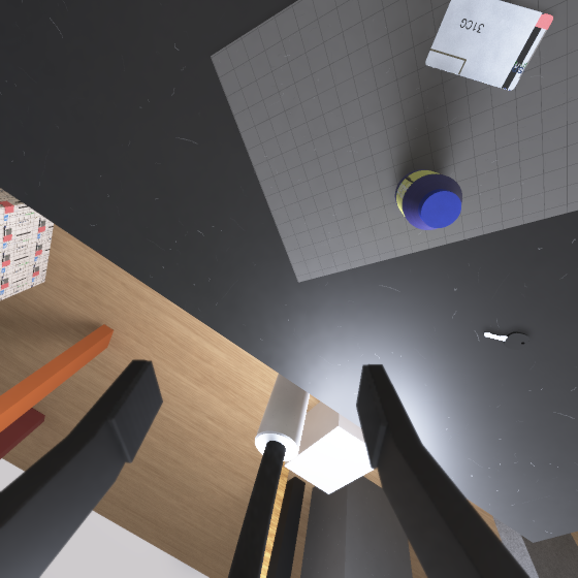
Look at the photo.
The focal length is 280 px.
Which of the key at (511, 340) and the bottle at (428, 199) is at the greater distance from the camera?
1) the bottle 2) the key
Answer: 2)
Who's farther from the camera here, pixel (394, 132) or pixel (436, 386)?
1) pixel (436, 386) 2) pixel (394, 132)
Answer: 1)
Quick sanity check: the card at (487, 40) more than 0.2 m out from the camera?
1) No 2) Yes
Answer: 2)
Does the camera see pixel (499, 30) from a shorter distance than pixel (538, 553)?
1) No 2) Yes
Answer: 2)
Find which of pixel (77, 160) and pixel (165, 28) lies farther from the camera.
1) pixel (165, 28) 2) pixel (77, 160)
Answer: 2)
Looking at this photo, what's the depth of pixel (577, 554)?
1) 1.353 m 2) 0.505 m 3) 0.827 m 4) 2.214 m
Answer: 1)
